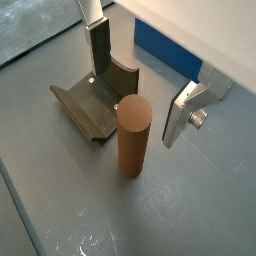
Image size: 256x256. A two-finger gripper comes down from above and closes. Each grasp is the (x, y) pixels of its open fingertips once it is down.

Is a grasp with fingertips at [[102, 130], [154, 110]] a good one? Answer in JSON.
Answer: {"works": true}

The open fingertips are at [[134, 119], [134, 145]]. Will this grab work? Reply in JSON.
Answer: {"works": false, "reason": "too_narrow"}

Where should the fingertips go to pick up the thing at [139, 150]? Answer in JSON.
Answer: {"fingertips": [[109, 128], [157, 135]]}

